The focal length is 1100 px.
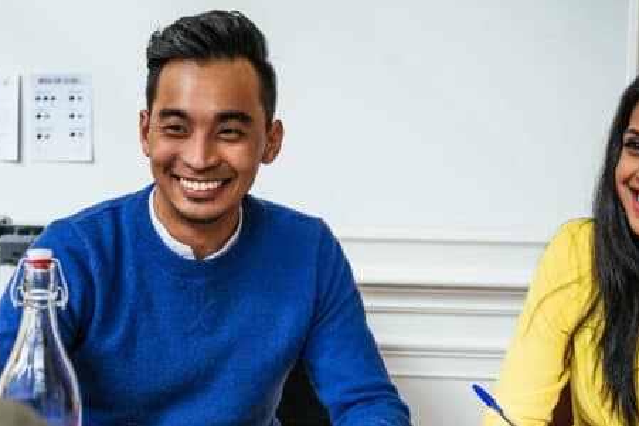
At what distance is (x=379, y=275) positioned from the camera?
3065 mm

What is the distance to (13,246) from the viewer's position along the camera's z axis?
8.60 ft

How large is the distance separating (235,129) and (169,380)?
456mm

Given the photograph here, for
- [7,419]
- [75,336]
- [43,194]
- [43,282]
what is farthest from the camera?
[43,194]

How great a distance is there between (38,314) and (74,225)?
66cm

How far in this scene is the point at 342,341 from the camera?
2.00 meters

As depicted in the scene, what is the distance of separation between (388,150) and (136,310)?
133 cm

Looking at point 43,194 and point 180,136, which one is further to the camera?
point 43,194

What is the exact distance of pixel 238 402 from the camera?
1.92m

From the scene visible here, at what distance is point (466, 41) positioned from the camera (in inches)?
121

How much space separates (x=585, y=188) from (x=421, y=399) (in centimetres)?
74

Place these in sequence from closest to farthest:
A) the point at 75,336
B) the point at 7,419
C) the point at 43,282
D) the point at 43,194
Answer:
the point at 7,419 → the point at 43,282 → the point at 75,336 → the point at 43,194

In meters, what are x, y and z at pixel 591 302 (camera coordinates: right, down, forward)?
(0.51, 0.17, 2.10)

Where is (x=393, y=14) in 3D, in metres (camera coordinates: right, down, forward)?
(0.20, -0.54, 3.07)

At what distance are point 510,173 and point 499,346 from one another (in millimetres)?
481

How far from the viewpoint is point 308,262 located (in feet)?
6.70

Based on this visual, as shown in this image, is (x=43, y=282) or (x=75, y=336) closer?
(x=43, y=282)

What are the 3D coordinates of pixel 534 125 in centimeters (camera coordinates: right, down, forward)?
(59, -24, 309)

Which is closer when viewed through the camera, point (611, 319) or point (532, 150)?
point (611, 319)

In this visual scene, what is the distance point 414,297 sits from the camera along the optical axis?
3101mm

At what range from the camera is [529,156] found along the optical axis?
3.09 metres

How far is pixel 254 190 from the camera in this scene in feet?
10.00

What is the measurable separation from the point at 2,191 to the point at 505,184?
4.61 feet
